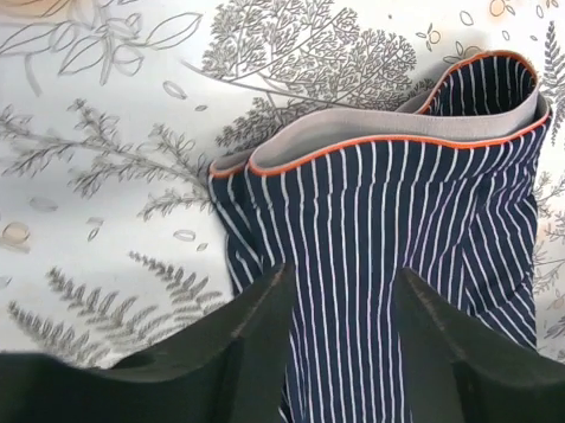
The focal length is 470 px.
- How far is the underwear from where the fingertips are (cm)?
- 5.5 centimetres
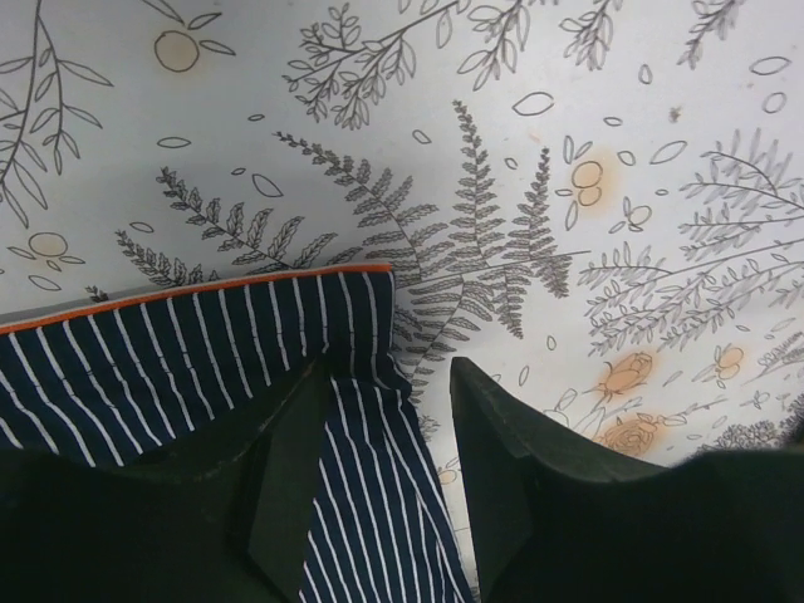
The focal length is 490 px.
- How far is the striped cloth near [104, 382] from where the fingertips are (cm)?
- 7.9 centimetres
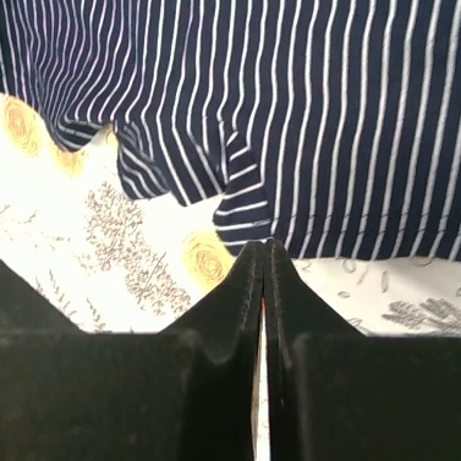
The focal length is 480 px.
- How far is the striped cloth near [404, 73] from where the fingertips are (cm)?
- 7.0 centimetres
